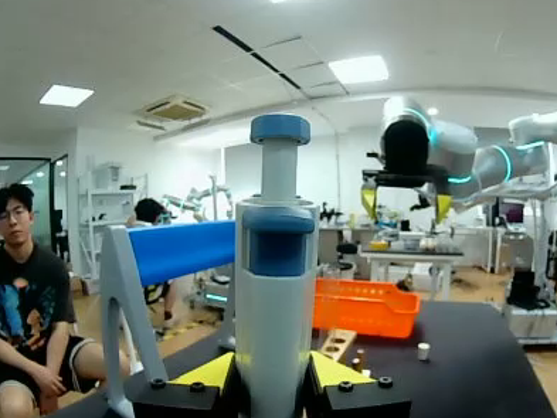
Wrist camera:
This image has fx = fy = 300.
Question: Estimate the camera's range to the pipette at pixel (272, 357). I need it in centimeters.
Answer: Approximately 8.9 cm.

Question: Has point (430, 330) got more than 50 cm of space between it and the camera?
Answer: Yes

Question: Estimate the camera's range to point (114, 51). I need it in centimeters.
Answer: Estimated at 228.2 cm.

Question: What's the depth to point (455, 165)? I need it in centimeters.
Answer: That's 53.3 cm.

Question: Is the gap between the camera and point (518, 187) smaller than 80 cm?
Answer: No

